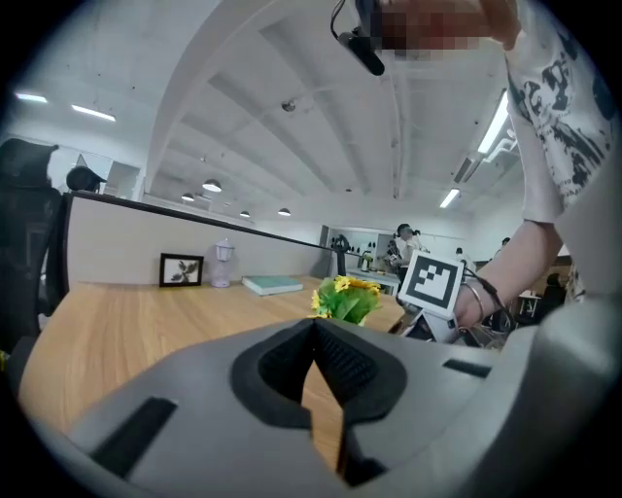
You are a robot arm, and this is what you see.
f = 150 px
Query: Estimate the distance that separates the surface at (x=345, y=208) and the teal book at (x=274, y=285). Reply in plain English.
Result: Best guess: 5.68 metres.
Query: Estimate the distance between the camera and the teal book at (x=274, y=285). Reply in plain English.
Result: Depth: 0.58 metres.
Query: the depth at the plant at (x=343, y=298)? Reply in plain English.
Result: About 0.26 metres from the camera.
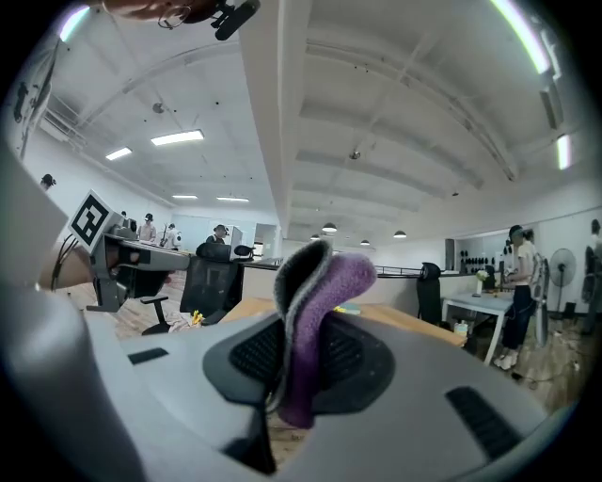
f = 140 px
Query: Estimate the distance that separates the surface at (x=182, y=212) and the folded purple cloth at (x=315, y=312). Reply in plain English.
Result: Best guess: 7.04 metres.
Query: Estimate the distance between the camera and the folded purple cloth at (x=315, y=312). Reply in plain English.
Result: Depth: 0.08 metres.
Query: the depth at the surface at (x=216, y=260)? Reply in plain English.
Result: About 1.14 metres from the camera.
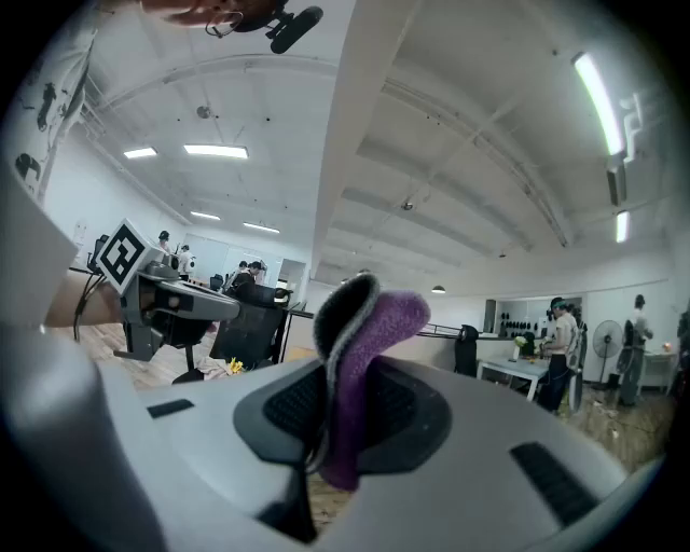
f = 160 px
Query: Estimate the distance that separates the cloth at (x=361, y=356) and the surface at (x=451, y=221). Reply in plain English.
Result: Best guess: 4.59 metres.
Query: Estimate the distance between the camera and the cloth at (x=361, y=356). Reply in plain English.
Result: Depth: 0.08 metres.
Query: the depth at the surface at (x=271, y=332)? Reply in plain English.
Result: About 1.14 metres from the camera.
